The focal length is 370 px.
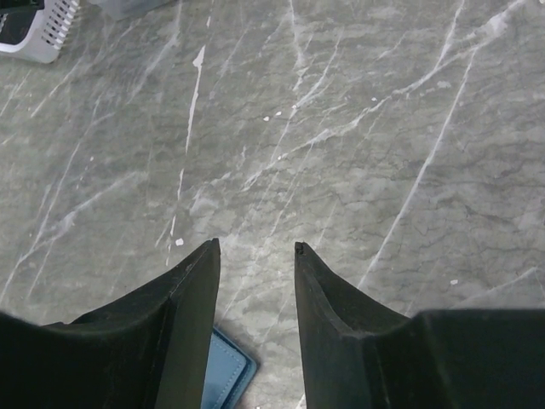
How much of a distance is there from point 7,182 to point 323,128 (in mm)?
327

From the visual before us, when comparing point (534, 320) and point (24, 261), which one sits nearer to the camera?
point (534, 320)

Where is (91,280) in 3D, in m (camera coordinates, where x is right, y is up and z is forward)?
(-0.158, -0.066, 0.319)

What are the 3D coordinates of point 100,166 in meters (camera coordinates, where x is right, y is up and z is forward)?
(-0.160, 0.035, 0.340)

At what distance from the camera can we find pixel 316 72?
29.3 cm

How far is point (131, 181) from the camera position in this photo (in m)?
0.326

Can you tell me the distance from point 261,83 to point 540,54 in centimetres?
19.7

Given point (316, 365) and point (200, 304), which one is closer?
point (316, 365)

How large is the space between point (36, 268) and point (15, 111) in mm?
177

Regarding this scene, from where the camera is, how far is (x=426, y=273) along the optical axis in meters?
0.241

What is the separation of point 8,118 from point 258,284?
0.334m

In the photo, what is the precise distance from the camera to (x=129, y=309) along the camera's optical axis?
0.080m

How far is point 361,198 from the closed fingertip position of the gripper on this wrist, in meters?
0.136

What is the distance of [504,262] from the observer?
22.9 centimetres

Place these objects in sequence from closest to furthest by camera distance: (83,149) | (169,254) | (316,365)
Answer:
(316,365) → (169,254) → (83,149)

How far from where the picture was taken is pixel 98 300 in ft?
1.028

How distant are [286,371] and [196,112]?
0.219 meters

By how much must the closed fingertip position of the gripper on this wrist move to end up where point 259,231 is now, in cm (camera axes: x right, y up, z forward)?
(-0.3, -0.2, 13.2)

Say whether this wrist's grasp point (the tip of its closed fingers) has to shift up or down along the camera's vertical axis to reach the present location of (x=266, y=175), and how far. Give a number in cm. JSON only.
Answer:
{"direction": "up", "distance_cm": 4.0}

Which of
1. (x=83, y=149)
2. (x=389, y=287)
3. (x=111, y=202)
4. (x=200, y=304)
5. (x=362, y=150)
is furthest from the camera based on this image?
(x=83, y=149)

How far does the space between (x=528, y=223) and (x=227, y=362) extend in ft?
0.703

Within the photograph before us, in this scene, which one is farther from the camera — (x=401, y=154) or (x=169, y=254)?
(x=169, y=254)

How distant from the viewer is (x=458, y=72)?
0.260 metres

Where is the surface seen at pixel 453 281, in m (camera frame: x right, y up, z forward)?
(0.115, -0.049, 0.236)

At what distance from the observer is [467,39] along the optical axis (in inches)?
10.33

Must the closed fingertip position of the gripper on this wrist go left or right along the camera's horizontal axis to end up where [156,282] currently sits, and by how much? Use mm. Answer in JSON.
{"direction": "left", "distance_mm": 24}

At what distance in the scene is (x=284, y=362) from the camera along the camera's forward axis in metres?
0.257
